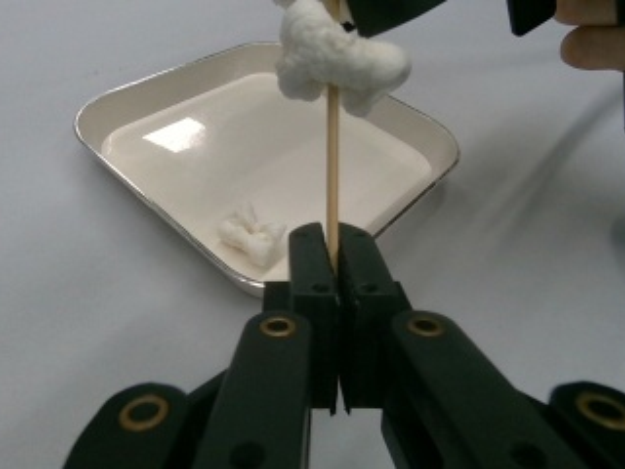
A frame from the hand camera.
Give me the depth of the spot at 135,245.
170 mm.
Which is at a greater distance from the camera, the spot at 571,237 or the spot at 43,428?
The spot at 571,237.
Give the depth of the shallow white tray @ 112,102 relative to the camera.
207 mm.
